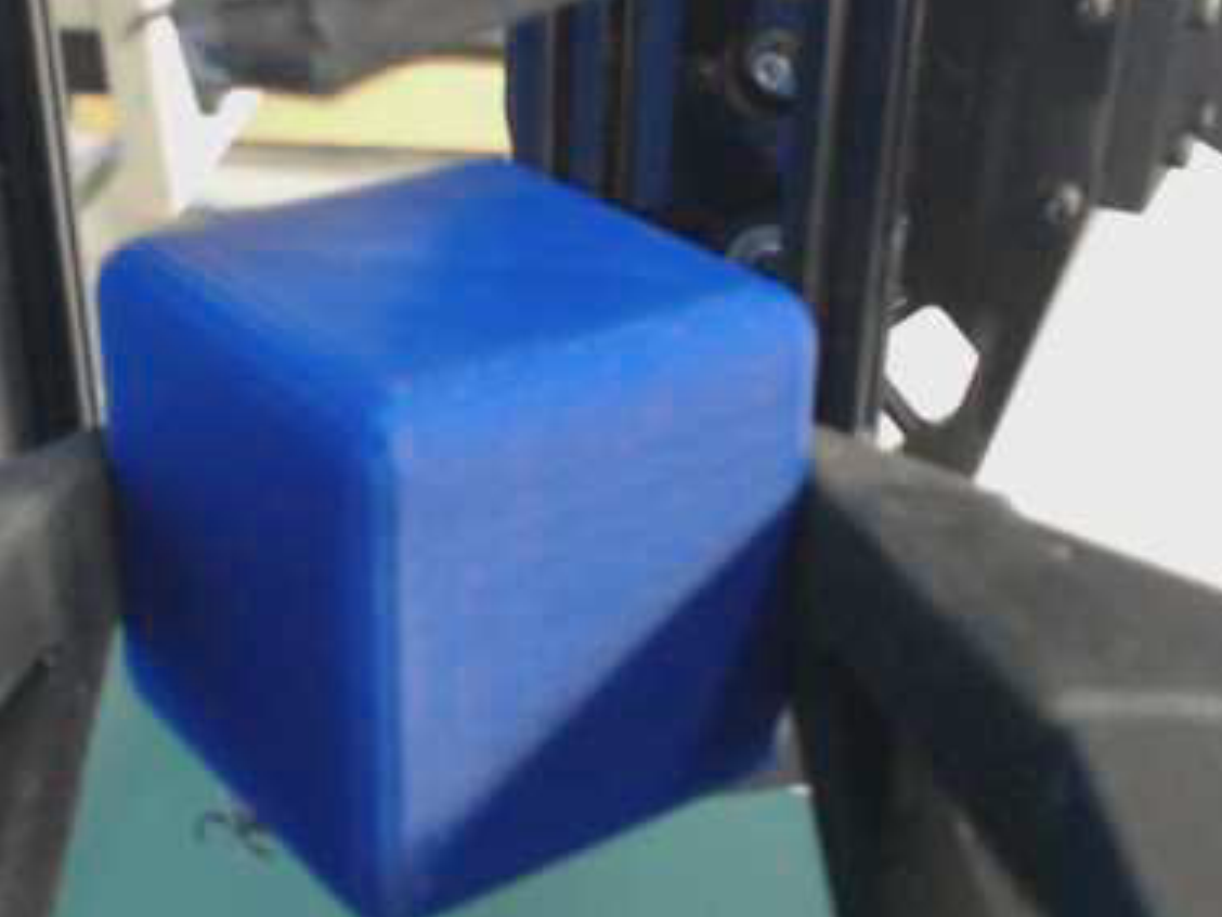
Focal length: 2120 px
9 cm of clearance, enough for the blue block at <459, 437>?
Answer: Yep.
Camera distance of the blue block at <459, 437>? Tell me briefly.
Answer: Relative to the camera, the blue block at <459, 437> sits at a depth of 12 cm.
